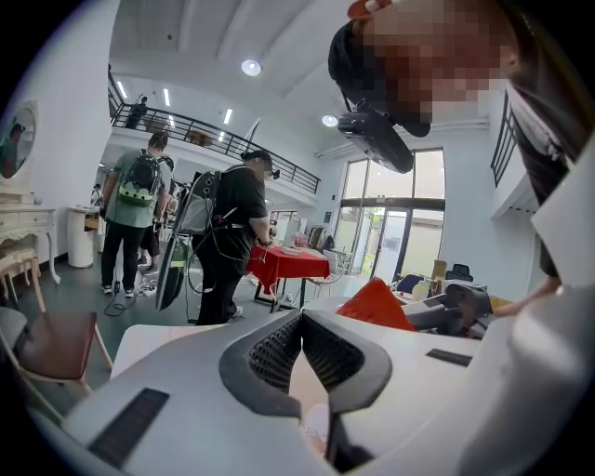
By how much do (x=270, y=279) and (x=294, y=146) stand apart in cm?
563.7

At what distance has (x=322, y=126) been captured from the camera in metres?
4.860

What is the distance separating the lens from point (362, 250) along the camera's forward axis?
452.2cm

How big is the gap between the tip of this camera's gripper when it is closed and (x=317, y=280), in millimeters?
1608

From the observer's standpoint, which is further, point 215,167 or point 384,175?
point 384,175

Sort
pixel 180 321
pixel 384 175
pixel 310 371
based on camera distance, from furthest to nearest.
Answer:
pixel 384 175 > pixel 180 321 > pixel 310 371

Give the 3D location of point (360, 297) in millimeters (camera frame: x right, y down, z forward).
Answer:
(61, 57, 130)

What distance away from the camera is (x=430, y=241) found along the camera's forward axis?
2858 millimetres

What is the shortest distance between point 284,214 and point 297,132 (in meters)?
3.785

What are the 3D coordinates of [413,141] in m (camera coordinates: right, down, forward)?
(3.539, -3.090, 3.147)

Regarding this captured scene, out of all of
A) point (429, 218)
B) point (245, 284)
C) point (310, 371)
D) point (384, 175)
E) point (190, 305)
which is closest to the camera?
point (310, 371)

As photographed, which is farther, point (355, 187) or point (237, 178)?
point (355, 187)

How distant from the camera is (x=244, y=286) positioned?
80.09 inches

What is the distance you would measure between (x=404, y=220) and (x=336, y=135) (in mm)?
4490

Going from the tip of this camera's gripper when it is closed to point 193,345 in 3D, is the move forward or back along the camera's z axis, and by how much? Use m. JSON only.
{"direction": "back", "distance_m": 0.052}

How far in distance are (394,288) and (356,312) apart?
10.181 feet

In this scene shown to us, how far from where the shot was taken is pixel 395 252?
3.522 metres

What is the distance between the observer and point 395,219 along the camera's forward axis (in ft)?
11.989

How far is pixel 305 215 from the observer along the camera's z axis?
6.094 m

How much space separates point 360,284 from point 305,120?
6.482m

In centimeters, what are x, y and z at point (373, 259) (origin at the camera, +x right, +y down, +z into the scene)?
(231.7, 60.3, 413.6)

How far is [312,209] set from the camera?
229.23 inches

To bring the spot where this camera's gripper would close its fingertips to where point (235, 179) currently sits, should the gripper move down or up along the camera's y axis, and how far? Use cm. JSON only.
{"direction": "up", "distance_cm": 41.6}

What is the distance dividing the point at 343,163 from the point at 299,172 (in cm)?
176.6

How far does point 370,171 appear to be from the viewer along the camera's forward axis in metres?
4.390

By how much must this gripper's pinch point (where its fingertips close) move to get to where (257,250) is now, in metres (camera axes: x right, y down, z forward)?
(-0.462, 0.055, 1.399)
